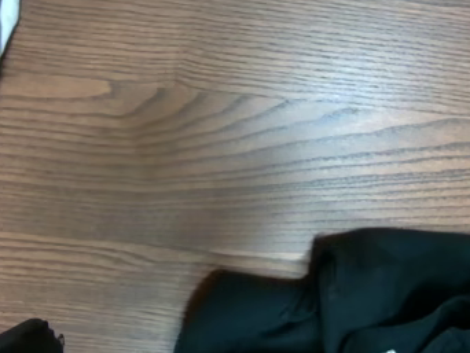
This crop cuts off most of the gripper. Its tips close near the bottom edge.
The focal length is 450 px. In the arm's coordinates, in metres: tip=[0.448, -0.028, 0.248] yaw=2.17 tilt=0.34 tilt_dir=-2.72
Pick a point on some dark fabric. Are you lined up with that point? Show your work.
Dark fabric: pixel (408, 293)
Spot straight below the gripper: (247, 190)
Error right in the picture ≈ 0.123 m
Error up in the picture ≈ -0.075 m
Picture right, in the arm's axes = (cos(yaw), sin(yaw)) = (cos(2.17), sin(2.17)) = (-0.564, 0.826)
Picture up, in the arm's axes = (-sin(yaw), cos(yaw)) = (-0.826, -0.564)
Move = error right * picture right + error up * picture up = 0.123 * (-0.564, 0.826) + (-0.075) * (-0.826, -0.564) = (-0.007, 0.144) m
Goal = tip + move = (0.448, -0.028) + (-0.007, 0.144) = (0.441, 0.116) m
Length of the move = sqrt((-0.007)^2 + 0.144^2) = 0.144 m
Lined up (within 0.02 m)? 0.144 >= 0.02, so no
